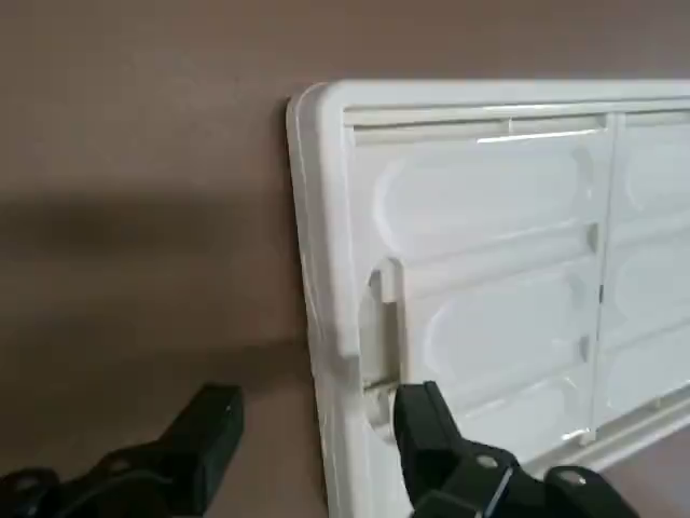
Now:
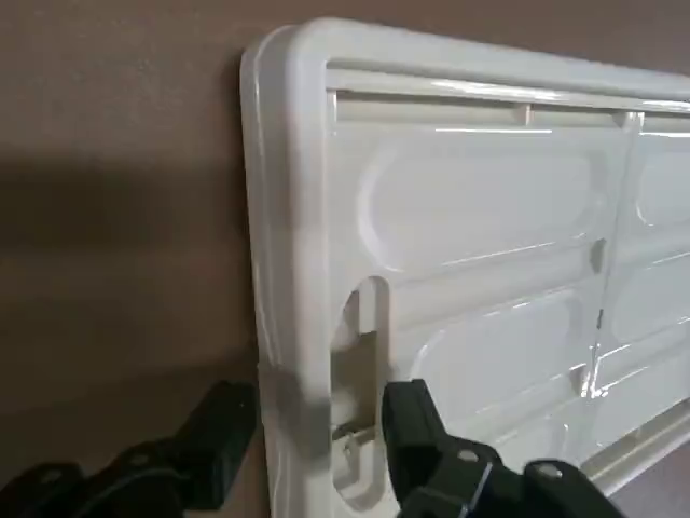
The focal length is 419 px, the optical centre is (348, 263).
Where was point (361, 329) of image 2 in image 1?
[383, 300]
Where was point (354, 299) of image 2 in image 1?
[376, 276]
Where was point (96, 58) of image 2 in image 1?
[190, 117]
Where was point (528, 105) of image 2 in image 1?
[510, 119]
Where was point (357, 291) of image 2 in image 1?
[378, 271]
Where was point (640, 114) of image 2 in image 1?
[621, 115]
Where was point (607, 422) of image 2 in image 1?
[620, 388]
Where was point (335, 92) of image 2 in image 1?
[353, 127]
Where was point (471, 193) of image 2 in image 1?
[467, 191]
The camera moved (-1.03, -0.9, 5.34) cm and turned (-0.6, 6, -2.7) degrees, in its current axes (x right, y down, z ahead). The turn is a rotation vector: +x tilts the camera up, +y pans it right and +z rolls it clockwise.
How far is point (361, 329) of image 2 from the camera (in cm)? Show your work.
In image 1: (383, 300)
Lens distortion: small
Without the rotation = (383, 300) rotated by (0.6, -6, 2.7) degrees = (337, 296)
Disparity in y = 296 − 329 = -33 px
Pixels from centre = 296 − 263 = 33 px
Depth = (focal length × move down − pixels from centre × move ahead) ÷ disparity = (419 × (-0.9) − 33 × 5.34) ÷ (-33) = (-377.1 − 176.22) ÷ (-33) = -553.32 ÷ (-33) = 16.8 cm
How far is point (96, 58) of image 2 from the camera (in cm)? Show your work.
In image 1: (190, 117)
Lens distortion: small
Without the rotation = (190, 117) rotated by (0.6, -6, 2.7) degrees = (145, 96)
Disparity in x = 145 − 96 = 49 px
Pixels from centre = 145 − 348 = -203 px
Depth = (focal length × move right − pixels from centre × move ahead) ÷ disparity = (419 × (-1.03) − (-203) × 5.34) ÷ 49 = (-431.57 − (-1084.02)) ÷ 49 = 652.45 ÷ 49 = 13.3 cm
